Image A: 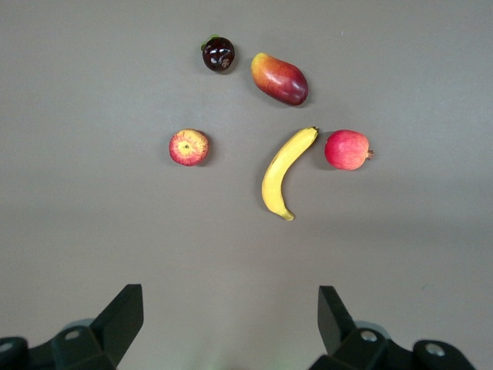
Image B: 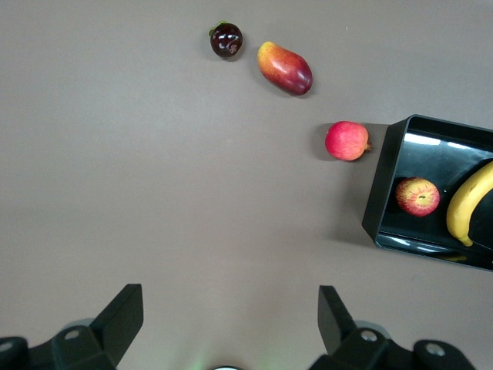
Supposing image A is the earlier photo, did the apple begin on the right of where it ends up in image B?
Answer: no
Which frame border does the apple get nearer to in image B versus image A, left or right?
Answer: right
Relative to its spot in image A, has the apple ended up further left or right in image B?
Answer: right
